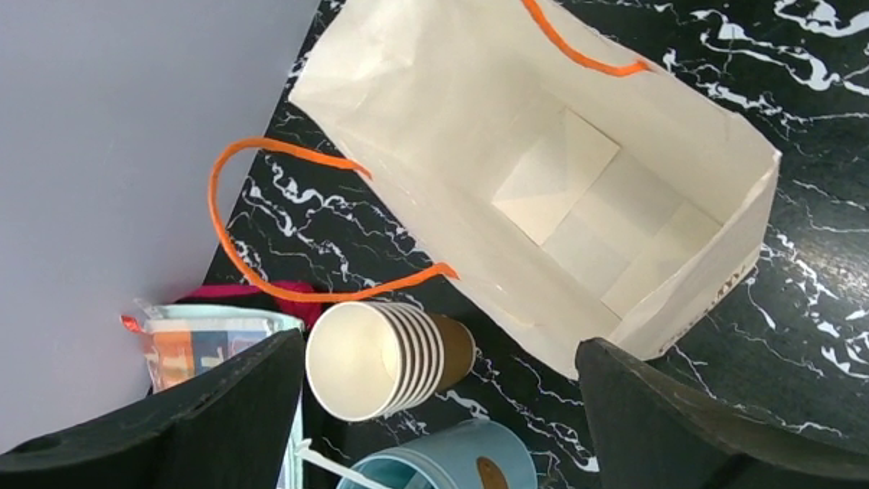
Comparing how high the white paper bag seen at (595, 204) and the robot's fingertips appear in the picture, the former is higher.
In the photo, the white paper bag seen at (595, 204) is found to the right of the gripper.
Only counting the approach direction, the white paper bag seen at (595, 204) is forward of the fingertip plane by 284 mm.
